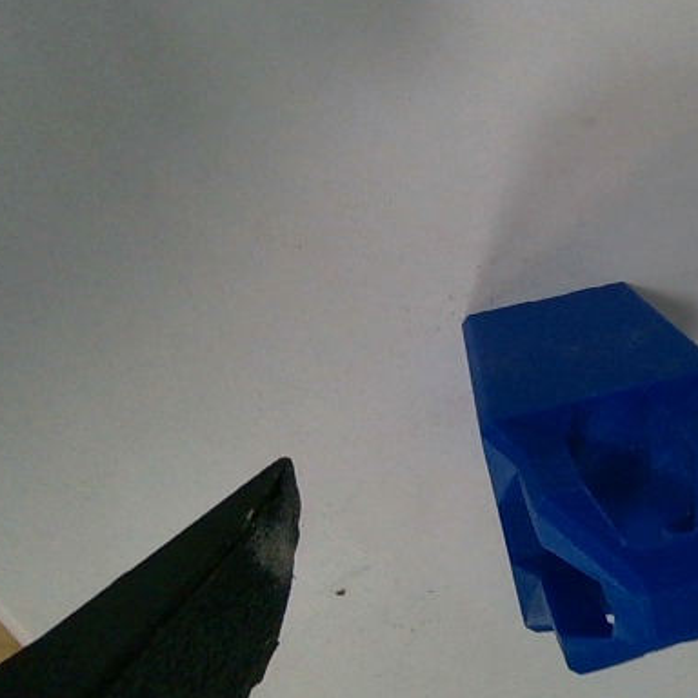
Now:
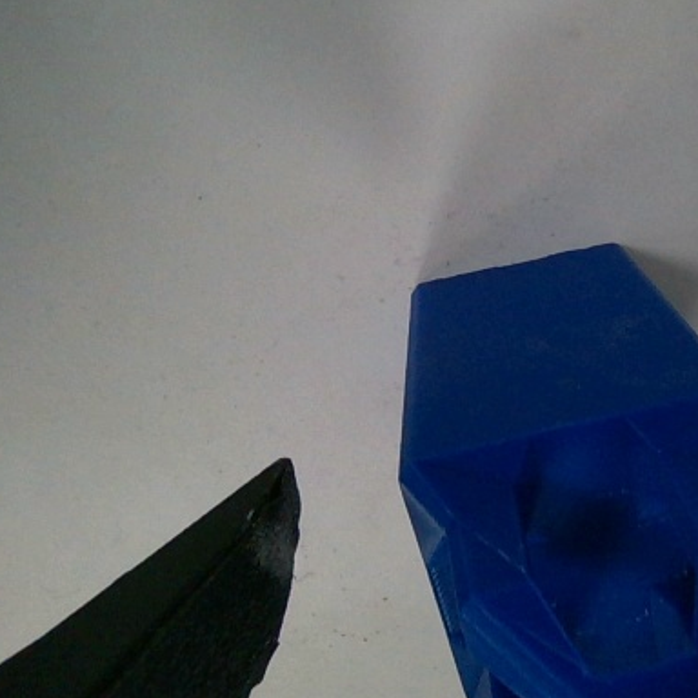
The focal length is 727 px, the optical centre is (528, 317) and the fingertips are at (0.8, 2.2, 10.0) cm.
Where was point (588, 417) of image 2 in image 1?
[615, 389]
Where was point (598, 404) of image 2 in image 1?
[623, 381]
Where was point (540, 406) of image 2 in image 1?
[580, 385]
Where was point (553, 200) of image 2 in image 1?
[574, 249]
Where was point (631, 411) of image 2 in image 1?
[647, 384]
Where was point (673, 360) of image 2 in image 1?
[676, 352]
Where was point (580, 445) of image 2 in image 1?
[611, 410]
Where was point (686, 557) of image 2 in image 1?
[687, 483]
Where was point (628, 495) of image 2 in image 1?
[644, 448]
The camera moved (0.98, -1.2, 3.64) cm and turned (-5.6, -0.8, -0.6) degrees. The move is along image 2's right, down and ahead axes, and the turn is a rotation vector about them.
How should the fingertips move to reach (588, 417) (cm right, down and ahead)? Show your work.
In image 1: (615, 389)
Lens distortion: small
With the camera's turn undone = (615, 389) rotated by (5.6, 0.8, 0.6) degrees = (624, 319)
Shift in y = 319 − 417 = -98 px
Pixels from centre = 319 − 317 = 2 px
Depth = (focal length × move down − pixels from centre × move ahead) / shift = (727 × (-1.2) − 2 × 3.64) / (-98) = (-872.4 − 7.28) / (-98) = -879.68 / (-98) = 9.0 cm
Right of the camera = (x − centre x) × depth / focal length = (588 − 528) × 9.0 / 727 = 0.7 cm
Down from the camera = (y − centre y) × depth / focal length = (417 − 317) × 9.0 / 727 = 1.2 cm
Offset = (right, down, depth) − fingertips = (0.7, 1.2, 9.0) − (0.8, 2.2, 10.0) = (-0.1, -1.0, -1.0) cm
Between the fingers? maybe
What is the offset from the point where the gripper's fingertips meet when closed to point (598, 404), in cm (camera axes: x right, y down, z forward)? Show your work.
In image 1: (623, 381)
Lens distortion: small
With the camera's turn undone = (623, 381) rotated by (5.6, 0.8, 0.6) degrees = (633, 311)
Shift in y = 311 − 404 = -93 px
Pixels from centre = 311 − 317 = -6 px
Depth = (focal length × move down − pixels from centre × move ahead) / shift = (727 × (-1.2) − (-6) × 3.64) / (-93) = (-872.4 − (-21.84)) / (-93) = -850.56 / (-93) = 9.1 cm
Right of the camera = (x − centre x) × depth / focal length = (598 − 528) × 9.1 / 727 = 0.9 cm
Down from the camera = (y − centre y) × depth / focal length = (404 − 317) × 9.1 / 727 = 1.1 cm
Offset = (right, down, depth) − fingertips = (0.9, 1.1, 9.1) − (0.8, 2.2, 10.0) = (0.1, -1.1, -0.9) cm
Between the fingers? maybe
